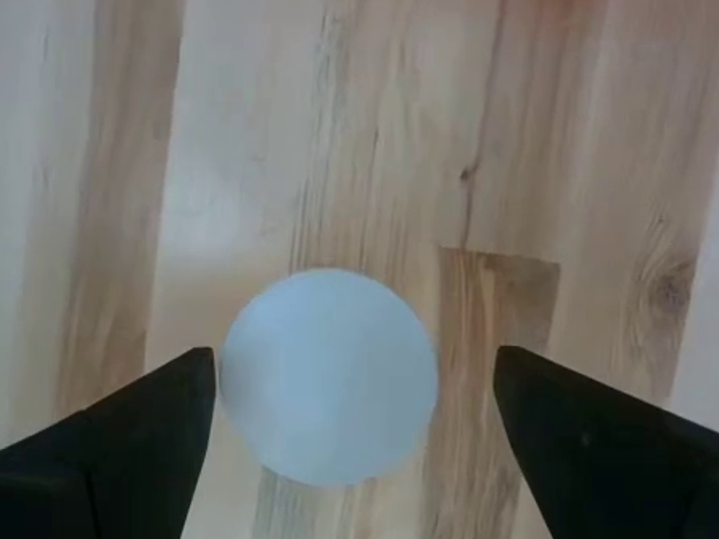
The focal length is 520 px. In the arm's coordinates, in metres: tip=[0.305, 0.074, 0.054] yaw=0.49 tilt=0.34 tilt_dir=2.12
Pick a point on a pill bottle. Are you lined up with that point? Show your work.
Pill bottle: at (328, 374)
Going straight down, the gripper lands at: (360, 370)
Offset right in the picture ≈ -0.007 m
Offset up in the picture ≈ 0.000 m
Picture right, in the arm's axes = (cos(yaw), sin(yaw)) = (cos(0.49), sin(0.49)) = (0.882, 0.471)
Picture up, in the arm's axes = (-sin(yaw), cos(yaw)) = (-0.471, 0.882)
Move = offset right * picture right + offset up * picture up = -0.007 * (0.882, 0.471) + 0.000 * (-0.471, 0.882) = (-0.006, -0.003) m
Target = tip + move = (0.305, 0.074) + (-0.006, -0.003) = (0.299, 0.071) m
Length of the move = sqrt((-0.006)^2 + (-0.003)^2) = 0.007 m
Lined up (within 0.02 m)? 0.007 < 0.02, so yes
